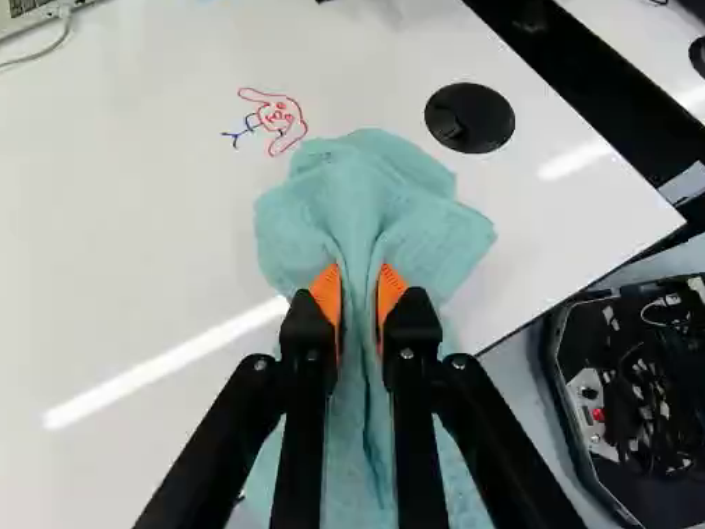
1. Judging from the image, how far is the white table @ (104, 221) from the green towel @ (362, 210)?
26.3 cm.
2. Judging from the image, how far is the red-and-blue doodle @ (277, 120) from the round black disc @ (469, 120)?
19.4 cm.
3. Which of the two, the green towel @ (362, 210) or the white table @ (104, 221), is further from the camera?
The white table.
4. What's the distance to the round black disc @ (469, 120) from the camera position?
33.0 cm.
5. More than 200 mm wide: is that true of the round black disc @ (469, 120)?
No.
